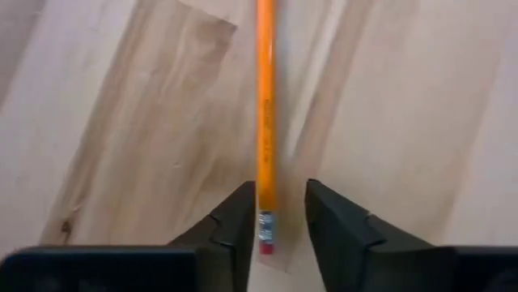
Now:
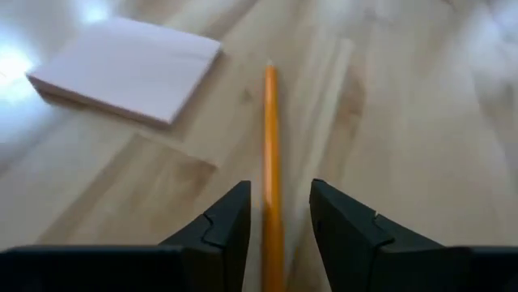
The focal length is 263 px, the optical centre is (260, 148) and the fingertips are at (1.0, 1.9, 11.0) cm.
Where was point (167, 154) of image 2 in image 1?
[184, 11]
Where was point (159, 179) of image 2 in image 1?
[182, 41]
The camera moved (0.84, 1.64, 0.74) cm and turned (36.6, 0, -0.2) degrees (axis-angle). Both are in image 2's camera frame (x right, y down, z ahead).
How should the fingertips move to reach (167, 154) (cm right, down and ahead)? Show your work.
Match in image 1: (184, 11)
Lens distortion: small
With the camera's turn undone = (184, 11) rotated by (-36.6, 0, 0.2) degrees = (192, 190)
Parallax in y = 190 - 154 = 36 px
Pixels from centre = 190 - 148 = 42 px
Depth = (focal length × move down - pixels from centre × move ahead) / parallax = (263 × 1.64 - 42 × 0.74) / 36 = (431.32 - 31.08) / 36 = 400.24 / 36 = 11.1 cm
Right of the camera = (x - centre x) × depth / focal length = (167 - 260) × 11.1 / 263 = -3.9 cm
Down from the camera = (y - centre y) × depth / focal length = (154 - 148) × 11.1 / 263 = 0.3 cm
Offset = (right, down, depth) - fingertips = (-3.9, 0.3, 11.1) - (1.0, 1.9, 11.0) = (-4.9, -1.6, 0.1) cm
Is that point where the fingertips would close? maybe
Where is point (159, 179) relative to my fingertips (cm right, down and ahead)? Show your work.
Match in image 1: (182, 41)
Lens distortion: small
With the camera's turn undone = (182, 41) rotated by (-36.6, 0, 0.2) degrees = (185, 216)
Parallax in y = 216 - 179 = 37 px
Pixels from centre = 216 - 148 = 68 px
Depth = (focal length × move down - pixels from centre × move ahead) / parallax = (263 × 1.64 - 68 × 0.74) / 37 = (431.32 - 50.32) / 37 = 381 / 37 = 10.3 cm
Right of the camera = (x - centre x) × depth / focal length = (159 - 260) × 10.3 / 263 = -4.0 cm
Down from the camera = (y - centre y) × depth / focal length = (179 - 148) × 10.3 / 263 = 1.2 cm
Offset = (right, down, depth) - fingertips = (-4.0, 1.2, 10.3) - (1.0, 1.9, 11.0) = (-5.0, -0.7, -0.7) cm
Is that point where the fingertips would close? maybe
